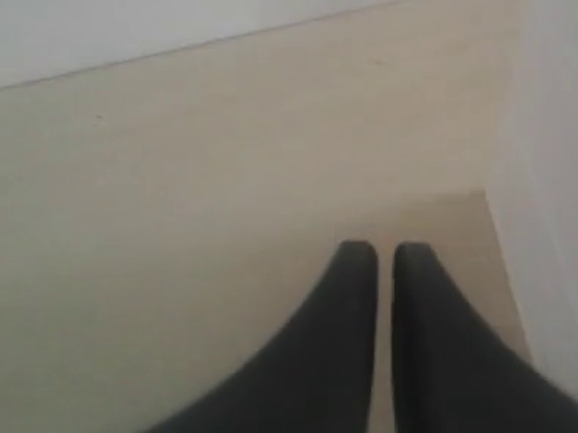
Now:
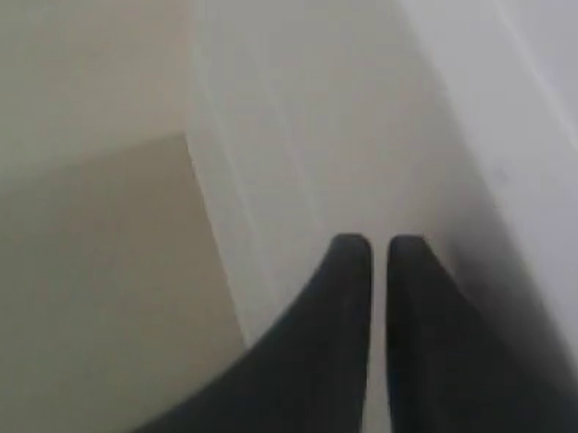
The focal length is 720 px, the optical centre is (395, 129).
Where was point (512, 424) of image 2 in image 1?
on the gripper
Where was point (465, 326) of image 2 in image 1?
on the gripper
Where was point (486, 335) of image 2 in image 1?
on the gripper
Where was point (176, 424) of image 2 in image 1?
on the gripper
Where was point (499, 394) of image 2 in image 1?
on the gripper
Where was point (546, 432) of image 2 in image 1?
on the gripper
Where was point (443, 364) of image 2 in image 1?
on the gripper
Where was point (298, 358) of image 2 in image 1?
on the gripper
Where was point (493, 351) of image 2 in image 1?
on the gripper
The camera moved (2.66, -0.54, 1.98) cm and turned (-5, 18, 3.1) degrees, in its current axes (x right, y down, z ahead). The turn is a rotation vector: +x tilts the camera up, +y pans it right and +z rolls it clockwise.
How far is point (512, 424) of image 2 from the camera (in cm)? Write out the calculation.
Same point in image 1: it moves with the camera, so can't triangulate
Estimated depth ≈ 6.2 cm
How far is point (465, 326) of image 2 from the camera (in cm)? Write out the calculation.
Same point in image 1: it moves with the camera, so can't triangulate
Estimated depth ≈ 8.6 cm
